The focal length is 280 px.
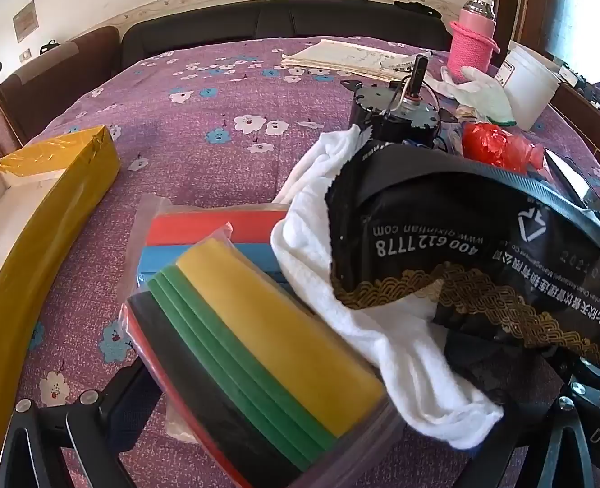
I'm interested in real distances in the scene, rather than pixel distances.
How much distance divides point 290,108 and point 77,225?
20.7cm

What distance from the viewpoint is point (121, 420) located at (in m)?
0.056

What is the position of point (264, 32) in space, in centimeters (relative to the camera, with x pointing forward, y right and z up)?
(106.4, -16.5, 103.8)

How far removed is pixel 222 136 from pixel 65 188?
0.430 feet

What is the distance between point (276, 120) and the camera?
225 mm

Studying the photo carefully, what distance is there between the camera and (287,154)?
19.3 cm

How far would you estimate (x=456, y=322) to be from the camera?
3.15 inches

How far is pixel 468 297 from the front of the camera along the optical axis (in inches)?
2.96

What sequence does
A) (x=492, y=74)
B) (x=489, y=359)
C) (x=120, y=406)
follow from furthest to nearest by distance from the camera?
(x=492, y=74)
(x=489, y=359)
(x=120, y=406)

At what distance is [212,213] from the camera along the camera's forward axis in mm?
128

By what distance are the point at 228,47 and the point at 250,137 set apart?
0.429 metres

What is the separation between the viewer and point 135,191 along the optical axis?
17.2 cm

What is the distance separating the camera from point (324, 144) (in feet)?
0.402

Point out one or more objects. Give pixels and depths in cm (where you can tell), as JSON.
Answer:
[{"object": "open yellow box", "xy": [20, 241]}, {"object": "black printed bag", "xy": [490, 259], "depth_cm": 6.7}, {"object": "white towel", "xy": [367, 313]}]

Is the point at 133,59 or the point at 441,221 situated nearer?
the point at 441,221

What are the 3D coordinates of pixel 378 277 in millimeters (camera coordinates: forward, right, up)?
(66, 19, -8)

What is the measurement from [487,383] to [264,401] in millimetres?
102

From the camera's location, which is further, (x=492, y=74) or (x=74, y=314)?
(x=492, y=74)
